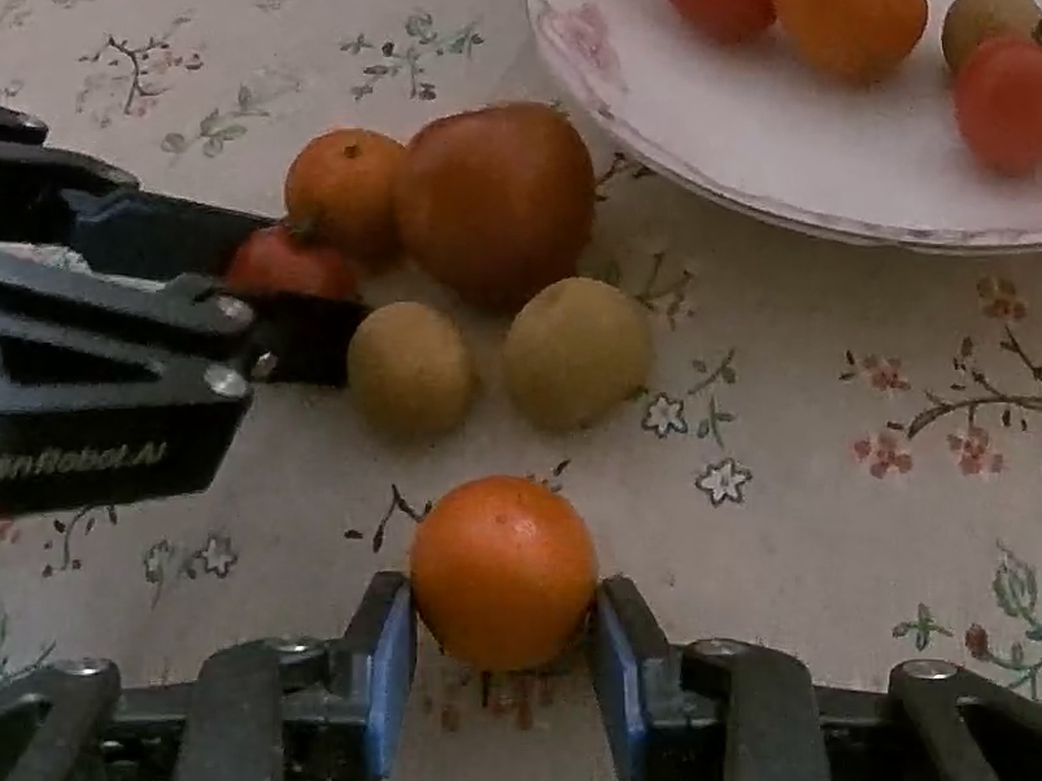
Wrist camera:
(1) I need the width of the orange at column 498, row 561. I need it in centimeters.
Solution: 2.8 centimeters.
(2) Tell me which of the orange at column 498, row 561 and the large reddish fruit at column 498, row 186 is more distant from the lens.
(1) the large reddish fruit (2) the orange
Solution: 1
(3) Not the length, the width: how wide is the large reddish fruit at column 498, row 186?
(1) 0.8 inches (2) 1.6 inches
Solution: 2
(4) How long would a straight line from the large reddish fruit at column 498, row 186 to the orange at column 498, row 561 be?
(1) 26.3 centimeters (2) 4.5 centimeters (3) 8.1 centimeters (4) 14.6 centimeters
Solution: 3
